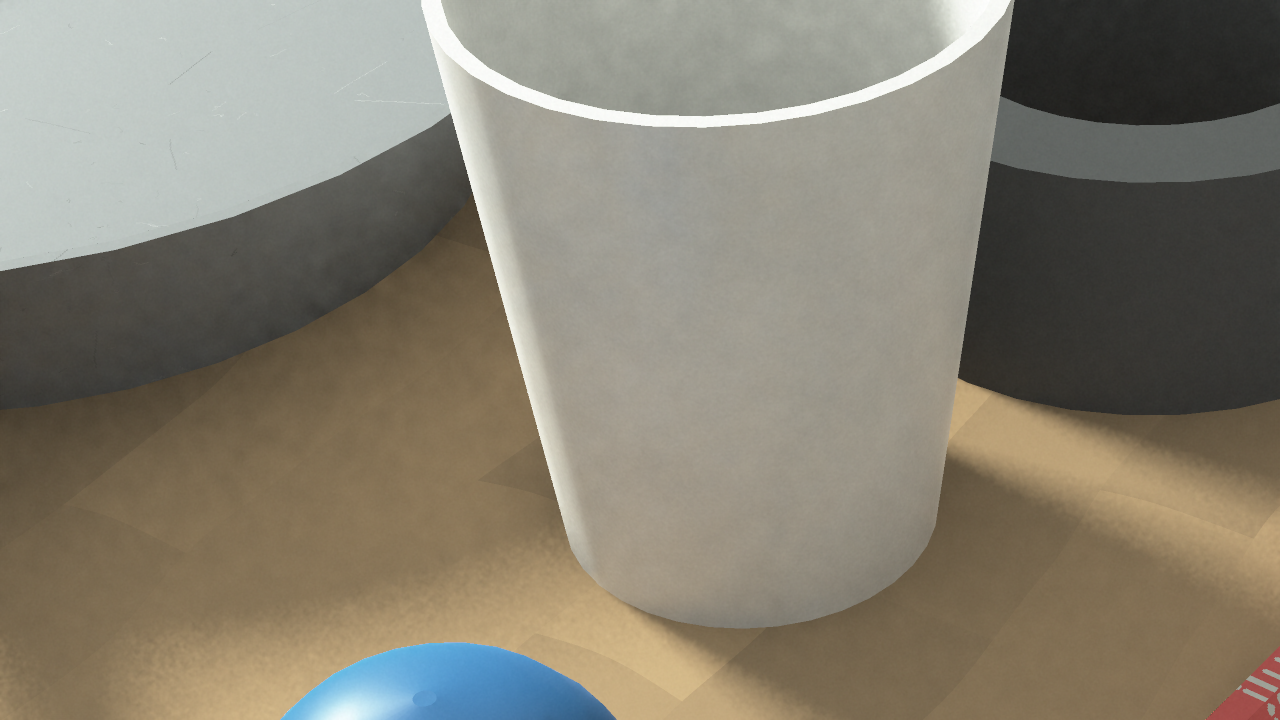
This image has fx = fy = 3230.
Estimate the camera's range to the surface at column 919, row 32. (in m) Answer in a sentence.
The surface at column 919, row 32 is at a depth of 0.523 meters.
What's the length of the vector from the cup at column 733, row 276 to the surface at column 243, row 249 in m? Answer in a sentence.
The direct distance between the cup at column 733, row 276 and the surface at column 243, row 249 works out to 0.124 meters.
Looking at this photo, would you say the surface at column 170, row 23 is nearer to the camera than the cup at column 733, row 276? Reply YES or NO.
NO.
What's the range from the camera to the surface at column 96, row 362 in m? Answer in a sentence.
The distance between the lens and the surface at column 96, row 362 is 0.580 meters.
